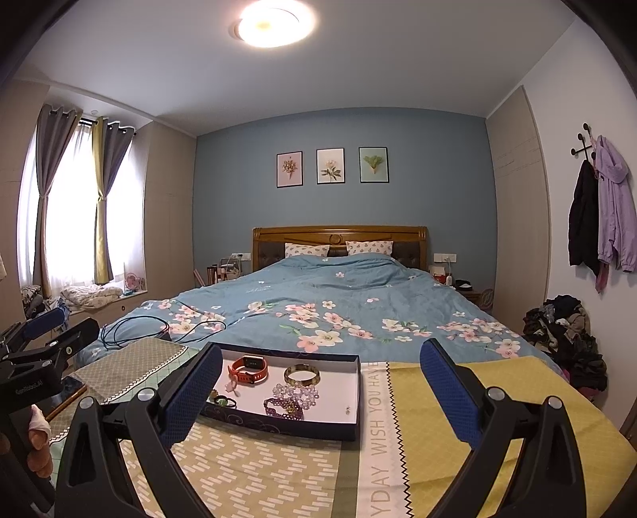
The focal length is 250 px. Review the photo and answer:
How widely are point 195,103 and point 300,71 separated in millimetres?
1143

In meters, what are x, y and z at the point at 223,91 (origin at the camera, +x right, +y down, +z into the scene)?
(-0.929, -1.780, 1.727)

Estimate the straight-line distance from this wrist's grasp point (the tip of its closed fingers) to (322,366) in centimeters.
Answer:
32.7

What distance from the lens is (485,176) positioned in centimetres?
205.0

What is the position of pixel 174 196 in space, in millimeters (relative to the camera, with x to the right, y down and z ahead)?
(-1740, -955, 2449)

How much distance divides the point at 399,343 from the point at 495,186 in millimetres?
2444

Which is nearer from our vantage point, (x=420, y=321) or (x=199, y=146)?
(x=420, y=321)

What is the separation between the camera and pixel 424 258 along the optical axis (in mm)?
2243

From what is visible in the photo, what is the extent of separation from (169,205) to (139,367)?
8.662 feet

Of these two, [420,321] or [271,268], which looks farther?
[271,268]

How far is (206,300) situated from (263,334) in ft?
2.367

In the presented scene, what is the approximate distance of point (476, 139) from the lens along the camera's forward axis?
200.1cm

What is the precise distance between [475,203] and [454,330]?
201.3cm

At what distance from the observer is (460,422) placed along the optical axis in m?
0.067

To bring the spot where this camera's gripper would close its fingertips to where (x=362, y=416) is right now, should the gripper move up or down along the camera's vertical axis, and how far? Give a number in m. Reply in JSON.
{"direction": "down", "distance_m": 0.159}

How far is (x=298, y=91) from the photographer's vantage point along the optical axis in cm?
191.9

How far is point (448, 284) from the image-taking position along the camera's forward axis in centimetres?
215.2

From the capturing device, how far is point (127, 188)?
1.993 metres

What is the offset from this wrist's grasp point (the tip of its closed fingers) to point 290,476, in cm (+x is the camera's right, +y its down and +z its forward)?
(-3.2, 17.5, 6.4)

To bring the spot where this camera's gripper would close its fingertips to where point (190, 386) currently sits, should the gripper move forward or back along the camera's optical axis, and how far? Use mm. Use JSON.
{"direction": "back", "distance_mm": 52}

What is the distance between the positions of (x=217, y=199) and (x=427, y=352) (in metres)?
3.080

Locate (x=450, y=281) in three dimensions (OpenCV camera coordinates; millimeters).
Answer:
(1286, 54, 2169)

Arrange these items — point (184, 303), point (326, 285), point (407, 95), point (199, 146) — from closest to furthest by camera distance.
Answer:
point (184, 303)
point (326, 285)
point (407, 95)
point (199, 146)

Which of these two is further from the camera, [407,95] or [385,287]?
[407,95]

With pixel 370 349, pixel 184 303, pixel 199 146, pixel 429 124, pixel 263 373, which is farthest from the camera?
pixel 199 146

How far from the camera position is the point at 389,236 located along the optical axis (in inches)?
90.10

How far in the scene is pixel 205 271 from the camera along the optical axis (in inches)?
113.26
